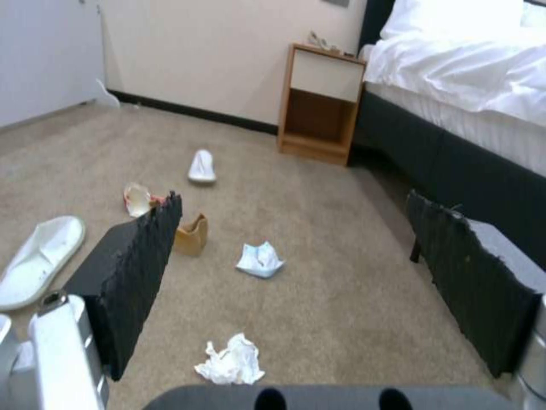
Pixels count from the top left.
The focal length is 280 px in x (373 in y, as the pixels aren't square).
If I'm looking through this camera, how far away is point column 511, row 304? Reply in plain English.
The depth of point column 511, row 304 is 0.08 metres.
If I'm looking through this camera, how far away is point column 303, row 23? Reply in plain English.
The depth of point column 303, row 23 is 1.67 metres.
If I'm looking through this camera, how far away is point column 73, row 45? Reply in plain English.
The depth of point column 73, row 45 is 1.42 metres.
